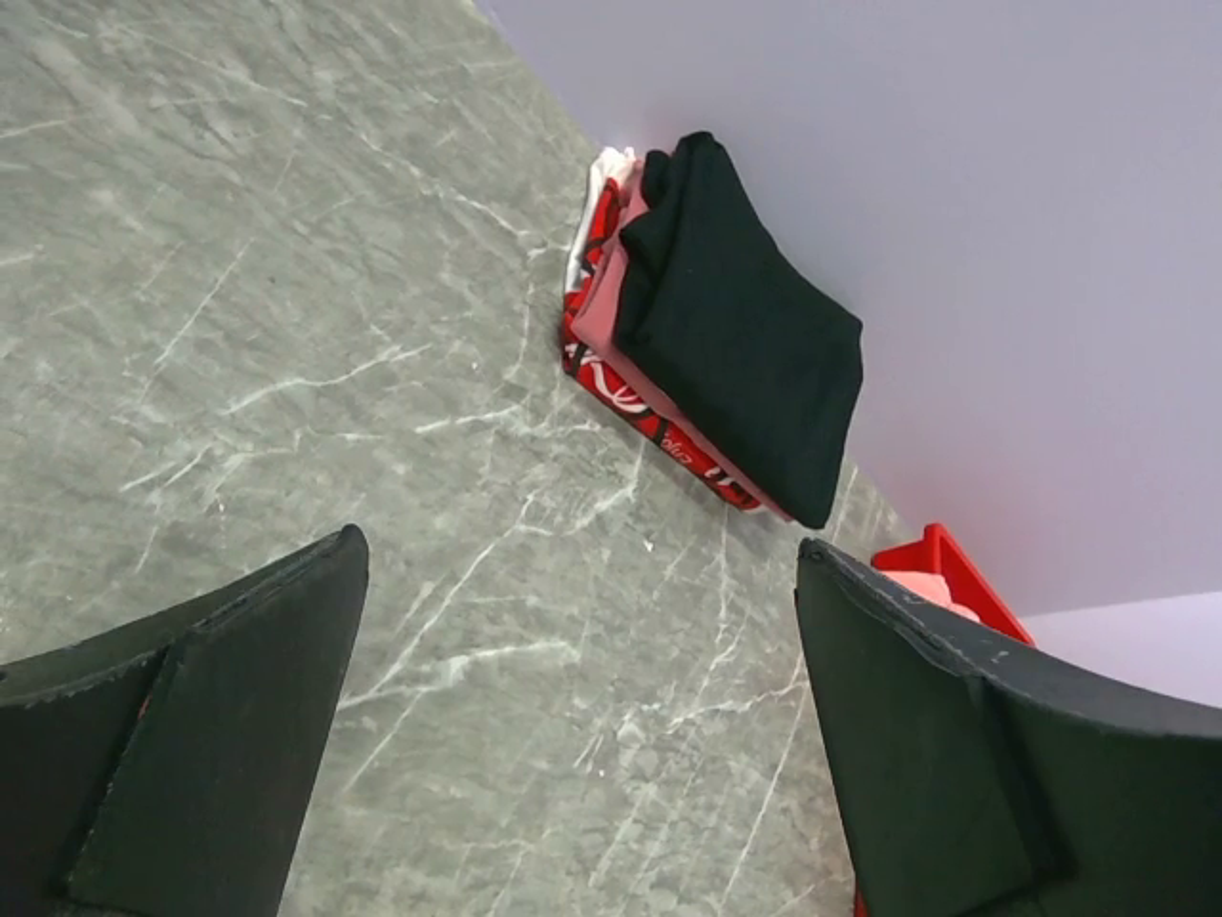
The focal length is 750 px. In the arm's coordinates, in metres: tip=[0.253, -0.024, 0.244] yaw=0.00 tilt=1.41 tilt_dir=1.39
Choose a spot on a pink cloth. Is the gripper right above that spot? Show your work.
Pink cloth: at (596, 319)
Where the gripper would land: (158, 676)
Offset right in the image ~ 0.191 m
Offset up in the image ~ 0.251 m
Image right, in the arm's axes = (cos(yaw), sin(yaw)) = (cos(0.00), sin(0.00)) = (1.000, 0.000)
Image up, in the arm's axes = (-sin(yaw), cos(yaw)) = (0.000, 1.000)
Move = offset right * image right + offset up * image up = 0.191 * (1.000, 0.000) + 0.251 * (0.000, 1.000) = (0.191, 0.251) m
Target = tip + move = (0.253, -0.024) + (0.191, 0.251) = (0.444, 0.227) m
Length of the move = sqrt(0.191**2 + 0.251**2) = 0.315 m
Lined up (within 0.02 m)? 0.315 >= 0.02, so no
